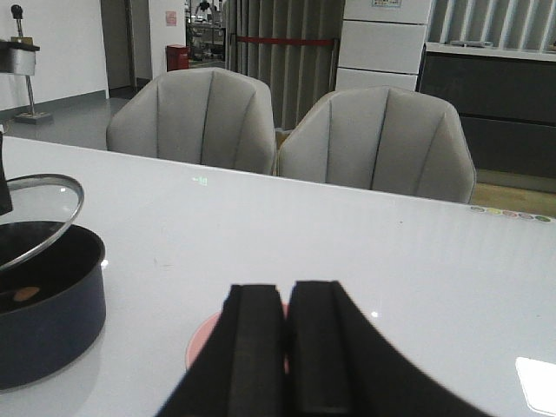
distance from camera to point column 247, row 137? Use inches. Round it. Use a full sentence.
Point column 247, row 137 is at a depth of 46 inches.
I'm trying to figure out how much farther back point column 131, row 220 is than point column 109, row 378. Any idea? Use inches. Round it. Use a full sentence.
With point column 109, row 378 set to zero depth, point column 131, row 220 sits at 12 inches.
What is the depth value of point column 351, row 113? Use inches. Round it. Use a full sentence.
The z-distance from the camera to point column 351, row 113 is 45 inches.
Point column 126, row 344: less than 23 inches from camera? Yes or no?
Yes
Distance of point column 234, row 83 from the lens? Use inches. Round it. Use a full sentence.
The camera is separated from point column 234, row 83 by 48 inches.
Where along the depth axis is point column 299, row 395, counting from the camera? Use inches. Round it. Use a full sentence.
In camera coordinates, point column 299, row 395 has a depth of 3 inches.
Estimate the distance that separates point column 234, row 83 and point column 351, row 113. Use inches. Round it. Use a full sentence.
distance from point column 234, row 83 to point column 351, row 113 is roughly 14 inches
